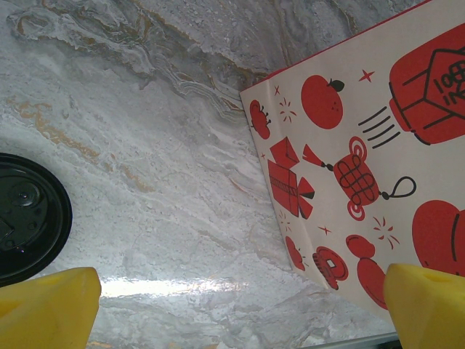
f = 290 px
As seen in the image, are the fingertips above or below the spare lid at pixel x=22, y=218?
below
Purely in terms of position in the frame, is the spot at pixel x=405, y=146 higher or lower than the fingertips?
higher
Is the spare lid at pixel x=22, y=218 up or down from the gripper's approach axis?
down
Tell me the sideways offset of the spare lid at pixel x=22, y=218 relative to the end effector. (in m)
left: 0.159 meters
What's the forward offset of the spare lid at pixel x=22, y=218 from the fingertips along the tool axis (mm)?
around 102 millimeters
